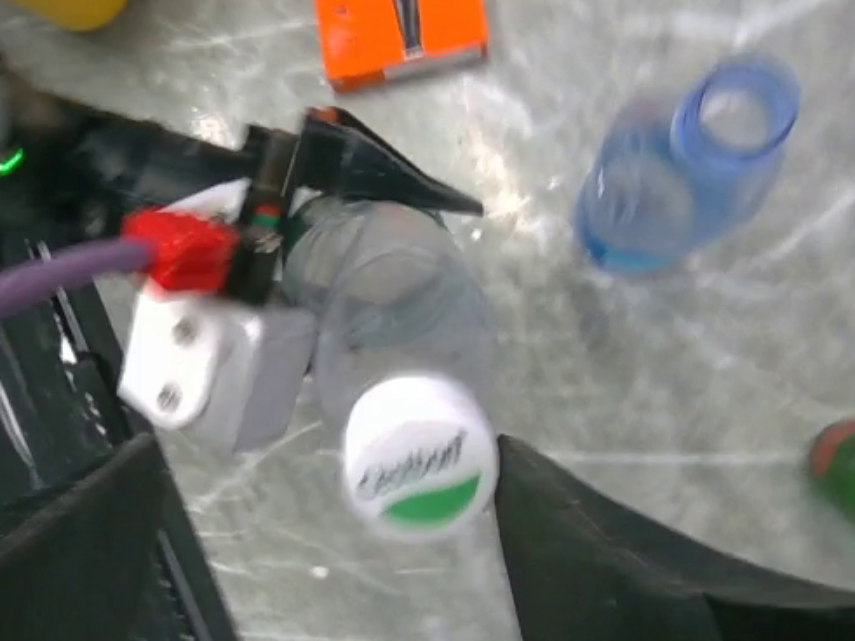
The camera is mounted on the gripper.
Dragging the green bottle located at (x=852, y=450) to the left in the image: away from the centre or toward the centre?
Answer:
toward the centre
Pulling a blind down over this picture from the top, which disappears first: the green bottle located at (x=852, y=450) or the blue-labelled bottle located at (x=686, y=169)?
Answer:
the blue-labelled bottle
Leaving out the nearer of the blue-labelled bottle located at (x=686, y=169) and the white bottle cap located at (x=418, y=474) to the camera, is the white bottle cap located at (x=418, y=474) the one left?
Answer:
no
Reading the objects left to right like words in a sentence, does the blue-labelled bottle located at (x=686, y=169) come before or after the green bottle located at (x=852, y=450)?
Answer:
before
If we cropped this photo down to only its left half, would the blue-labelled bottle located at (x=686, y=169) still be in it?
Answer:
no
